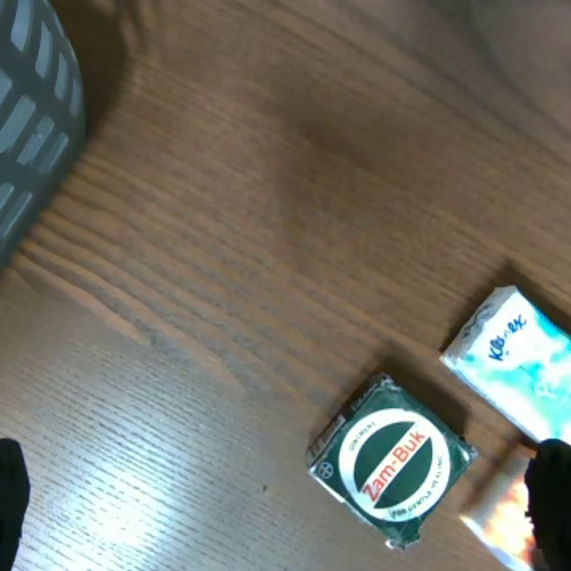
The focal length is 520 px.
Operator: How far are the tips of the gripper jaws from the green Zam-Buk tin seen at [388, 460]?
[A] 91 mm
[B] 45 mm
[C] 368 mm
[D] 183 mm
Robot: D
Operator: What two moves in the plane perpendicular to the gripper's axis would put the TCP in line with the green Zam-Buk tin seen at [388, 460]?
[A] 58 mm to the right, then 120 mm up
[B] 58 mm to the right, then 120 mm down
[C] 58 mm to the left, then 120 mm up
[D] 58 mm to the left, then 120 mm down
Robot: B
